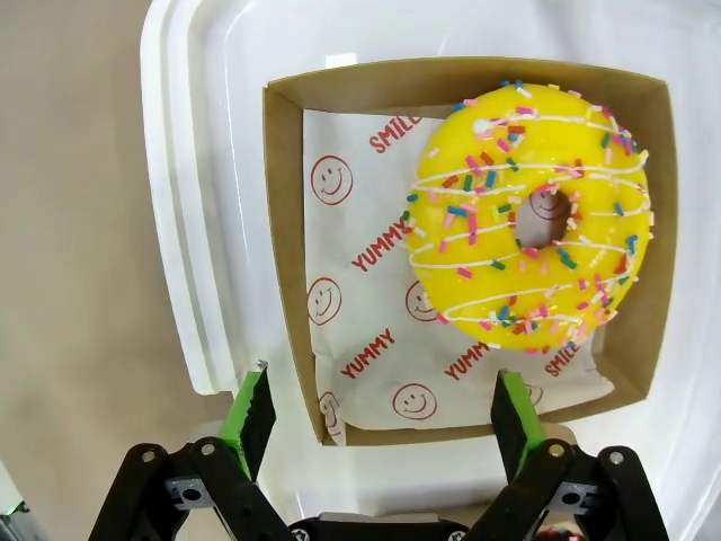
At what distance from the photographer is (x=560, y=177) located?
119 mm

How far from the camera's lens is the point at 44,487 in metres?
0.227

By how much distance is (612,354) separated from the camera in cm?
15.7

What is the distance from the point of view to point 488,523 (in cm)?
7.1

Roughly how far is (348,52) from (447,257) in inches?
3.26

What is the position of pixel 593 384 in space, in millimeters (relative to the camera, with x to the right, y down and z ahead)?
(97, 44, 151)

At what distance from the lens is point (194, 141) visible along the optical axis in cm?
13.4

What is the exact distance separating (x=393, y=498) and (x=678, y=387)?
16.7cm

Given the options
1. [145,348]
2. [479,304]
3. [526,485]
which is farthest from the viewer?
[145,348]

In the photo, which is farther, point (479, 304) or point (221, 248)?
point (221, 248)

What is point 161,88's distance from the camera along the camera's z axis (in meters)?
0.124

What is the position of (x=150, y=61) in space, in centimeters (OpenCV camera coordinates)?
(-7.7, -7.9, 12.0)

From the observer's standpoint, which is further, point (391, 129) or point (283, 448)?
point (283, 448)

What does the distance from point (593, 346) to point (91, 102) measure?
0.836 ft

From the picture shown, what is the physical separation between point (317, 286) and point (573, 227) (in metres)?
0.098

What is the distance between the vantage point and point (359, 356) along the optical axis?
166 millimetres

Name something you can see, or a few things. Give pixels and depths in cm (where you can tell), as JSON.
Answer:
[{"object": "brown cardboard tray", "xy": [284, 224], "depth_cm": 13.5}, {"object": "yellow sprinkled ring donut", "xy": [473, 224]}]

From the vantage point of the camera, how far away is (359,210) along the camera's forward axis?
15.2 cm
